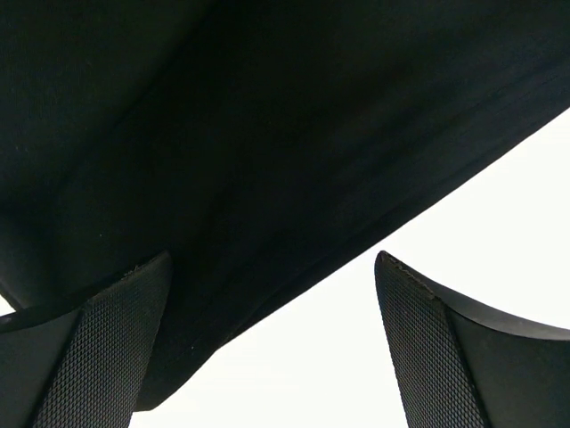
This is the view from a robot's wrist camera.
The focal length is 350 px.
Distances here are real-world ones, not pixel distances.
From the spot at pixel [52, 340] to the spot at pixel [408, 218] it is 16cm.
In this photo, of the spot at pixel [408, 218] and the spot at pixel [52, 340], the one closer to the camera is the spot at pixel [52, 340].
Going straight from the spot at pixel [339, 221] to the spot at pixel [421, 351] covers 8cm.
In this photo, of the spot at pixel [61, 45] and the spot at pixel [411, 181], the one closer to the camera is the spot at pixel [61, 45].
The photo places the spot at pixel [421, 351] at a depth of 10cm.
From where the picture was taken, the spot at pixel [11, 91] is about 12cm away.
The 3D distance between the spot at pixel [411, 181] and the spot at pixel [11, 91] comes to 17cm.
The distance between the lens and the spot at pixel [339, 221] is 17cm.
